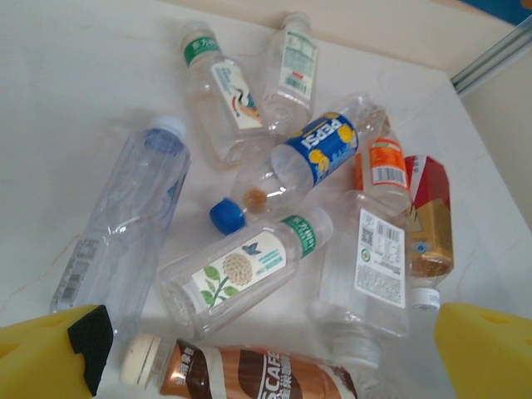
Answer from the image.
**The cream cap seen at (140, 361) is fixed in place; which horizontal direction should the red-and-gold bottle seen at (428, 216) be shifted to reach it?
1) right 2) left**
2) left

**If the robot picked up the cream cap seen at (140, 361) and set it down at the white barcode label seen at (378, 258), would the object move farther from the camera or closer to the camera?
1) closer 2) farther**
2) farther

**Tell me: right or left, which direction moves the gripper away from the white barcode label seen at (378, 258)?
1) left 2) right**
1) left

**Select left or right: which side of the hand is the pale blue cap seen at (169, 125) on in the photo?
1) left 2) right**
1) left

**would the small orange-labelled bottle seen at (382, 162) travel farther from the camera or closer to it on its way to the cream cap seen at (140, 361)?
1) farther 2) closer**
2) closer

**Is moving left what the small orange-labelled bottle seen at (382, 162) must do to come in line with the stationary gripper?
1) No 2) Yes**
2) Yes

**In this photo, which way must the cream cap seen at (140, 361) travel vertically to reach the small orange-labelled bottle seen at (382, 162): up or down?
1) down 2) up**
2) up

